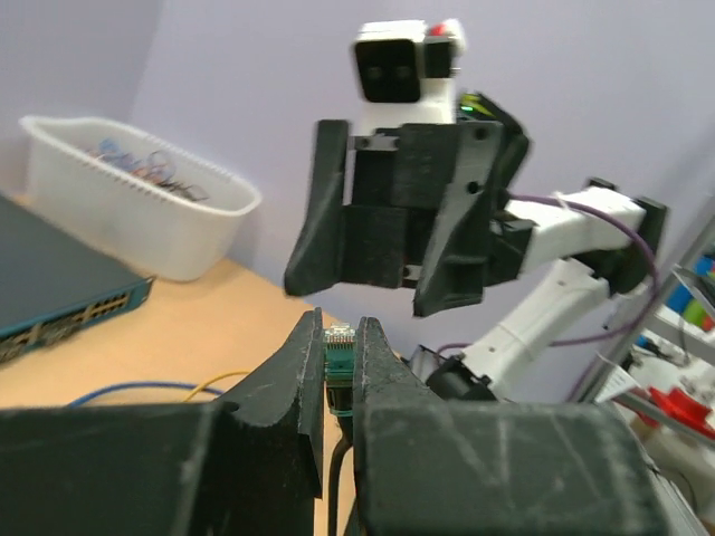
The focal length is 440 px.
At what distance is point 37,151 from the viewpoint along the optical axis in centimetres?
61.3

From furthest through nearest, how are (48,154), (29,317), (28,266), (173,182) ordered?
(173,182) > (48,154) > (28,266) > (29,317)

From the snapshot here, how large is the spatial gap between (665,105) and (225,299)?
2.557 ft

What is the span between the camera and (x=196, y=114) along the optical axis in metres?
0.852

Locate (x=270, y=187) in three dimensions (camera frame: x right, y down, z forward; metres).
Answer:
(-0.176, -0.172, 0.861)

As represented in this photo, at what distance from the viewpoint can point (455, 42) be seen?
248mm

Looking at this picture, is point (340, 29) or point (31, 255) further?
point (340, 29)

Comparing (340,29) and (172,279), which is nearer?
(172,279)

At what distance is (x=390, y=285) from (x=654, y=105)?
680 millimetres

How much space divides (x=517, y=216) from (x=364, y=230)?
0.644ft

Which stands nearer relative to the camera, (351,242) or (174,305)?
(351,242)

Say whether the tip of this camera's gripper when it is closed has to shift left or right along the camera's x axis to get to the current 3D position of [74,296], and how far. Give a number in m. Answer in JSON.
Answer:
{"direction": "left", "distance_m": 0.317}

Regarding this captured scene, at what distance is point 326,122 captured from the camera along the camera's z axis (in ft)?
0.883

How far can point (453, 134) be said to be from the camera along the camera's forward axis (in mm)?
253

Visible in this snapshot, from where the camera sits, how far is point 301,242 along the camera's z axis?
21.8 cm

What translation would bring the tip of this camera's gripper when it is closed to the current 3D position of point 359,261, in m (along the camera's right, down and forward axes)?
(0.005, -0.024, 0.125)

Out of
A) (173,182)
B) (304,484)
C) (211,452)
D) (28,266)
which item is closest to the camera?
(211,452)

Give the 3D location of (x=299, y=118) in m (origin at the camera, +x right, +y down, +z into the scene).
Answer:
(-0.113, -0.291, 0.815)

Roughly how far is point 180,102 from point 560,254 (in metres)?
0.761

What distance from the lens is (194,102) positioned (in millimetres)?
846

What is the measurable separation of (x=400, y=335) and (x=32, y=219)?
639mm

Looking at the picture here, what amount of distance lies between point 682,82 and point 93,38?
37.22 inches

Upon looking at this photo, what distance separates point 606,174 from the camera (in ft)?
2.415

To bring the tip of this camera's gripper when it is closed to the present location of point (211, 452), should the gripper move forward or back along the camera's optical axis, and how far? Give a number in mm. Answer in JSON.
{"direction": "back", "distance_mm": 112}

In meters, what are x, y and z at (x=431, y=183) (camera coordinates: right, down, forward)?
(0.042, -0.054, 0.259)

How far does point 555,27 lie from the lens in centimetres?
69.3

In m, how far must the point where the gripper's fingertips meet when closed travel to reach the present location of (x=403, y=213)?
0.131
